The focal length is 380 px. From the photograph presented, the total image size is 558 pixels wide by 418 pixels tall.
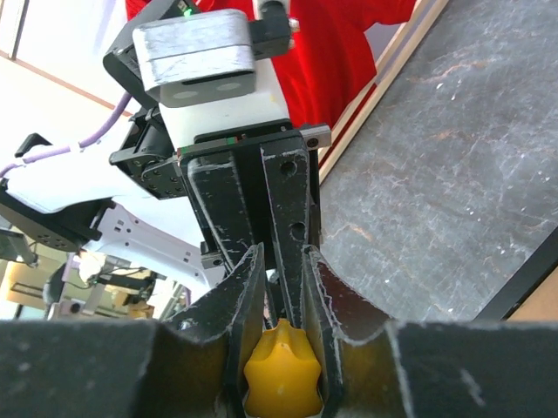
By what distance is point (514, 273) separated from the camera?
1.049ft

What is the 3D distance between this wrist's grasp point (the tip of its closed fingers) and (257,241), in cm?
4.1

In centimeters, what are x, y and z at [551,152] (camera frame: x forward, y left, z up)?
(33.4, -24.8, 5.1)

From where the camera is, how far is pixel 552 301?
26.5 cm

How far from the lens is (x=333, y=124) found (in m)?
0.69

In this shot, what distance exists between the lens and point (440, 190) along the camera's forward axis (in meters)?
0.44

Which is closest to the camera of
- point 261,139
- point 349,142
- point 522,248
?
point 261,139

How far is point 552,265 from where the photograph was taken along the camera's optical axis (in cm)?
27.2

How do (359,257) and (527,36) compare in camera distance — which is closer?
(527,36)

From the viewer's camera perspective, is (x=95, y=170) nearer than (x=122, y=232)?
Yes

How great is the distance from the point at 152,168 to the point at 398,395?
0.28 metres

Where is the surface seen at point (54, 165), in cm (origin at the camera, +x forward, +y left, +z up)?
(36.2, 21.3, 4.2)

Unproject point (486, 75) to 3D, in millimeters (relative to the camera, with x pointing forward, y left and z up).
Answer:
(450, -253, 163)

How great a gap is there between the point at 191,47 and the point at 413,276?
1.210 ft

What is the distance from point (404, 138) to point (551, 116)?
216 millimetres

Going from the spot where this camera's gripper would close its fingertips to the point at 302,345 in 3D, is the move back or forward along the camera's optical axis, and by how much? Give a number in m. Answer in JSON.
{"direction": "back", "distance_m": 0.060}

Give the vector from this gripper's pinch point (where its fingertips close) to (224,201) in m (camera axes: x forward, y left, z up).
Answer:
(0.028, 0.028, 0.021)

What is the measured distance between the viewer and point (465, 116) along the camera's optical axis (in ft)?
1.49

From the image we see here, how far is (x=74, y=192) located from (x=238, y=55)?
0.30m

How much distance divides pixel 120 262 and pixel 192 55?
0.91m

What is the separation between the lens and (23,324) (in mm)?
34

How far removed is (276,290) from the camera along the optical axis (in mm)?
194

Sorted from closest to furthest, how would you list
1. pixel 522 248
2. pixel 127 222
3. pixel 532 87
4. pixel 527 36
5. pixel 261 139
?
pixel 261 139, pixel 522 248, pixel 532 87, pixel 527 36, pixel 127 222

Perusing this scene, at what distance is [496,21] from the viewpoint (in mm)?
473

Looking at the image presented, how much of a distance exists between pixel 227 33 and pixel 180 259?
446 mm

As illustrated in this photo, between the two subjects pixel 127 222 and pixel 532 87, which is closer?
pixel 532 87

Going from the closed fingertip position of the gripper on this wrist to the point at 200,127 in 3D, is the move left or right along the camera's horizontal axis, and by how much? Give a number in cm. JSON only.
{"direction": "left", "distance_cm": 4.0}
